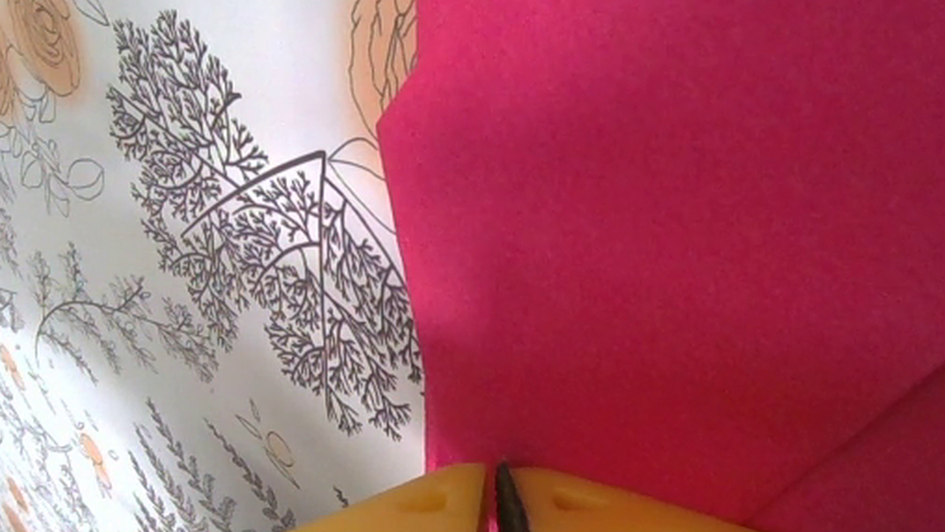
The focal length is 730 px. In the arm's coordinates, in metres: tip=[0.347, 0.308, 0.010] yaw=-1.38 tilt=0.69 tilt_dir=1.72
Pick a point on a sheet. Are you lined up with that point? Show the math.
Sheet: pixel (160, 352)
Going straight down, the gripper lands at: (509, 491)
Offset right in the image ≈ -0.094 m
Offset up in the image ≈ -0.017 m (measured parallel to the ground, though from here the point appears above the landing spot)
Image right, in the arm's axes = (cos(yaw), sin(yaw)) = (cos(-1.38), sin(-1.38)) = (0.190, -0.982)
Image up, in the arm's axes = (-sin(yaw), cos(yaw)) = (0.982, 0.190)
Move = offset right × image right + offset up × image up = -0.094 × (0.190, -0.982) + (-0.017) × (0.982, 0.190) = (-0.035, 0.089) m
Target = tip + move = (0.347, 0.308) + (-0.035, 0.089) = (0.312, 0.397) m
Length of the move = √((-0.035)² + 0.089²) = 0.096 m
Lined up (within 0.02 m)? 0.096 ≥ 0.02, so no
